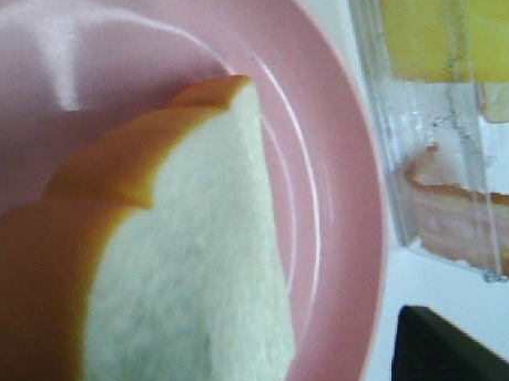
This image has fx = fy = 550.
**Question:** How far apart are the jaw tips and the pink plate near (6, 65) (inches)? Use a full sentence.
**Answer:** The distance separating the pink plate from the fingertips is 3.6 in.

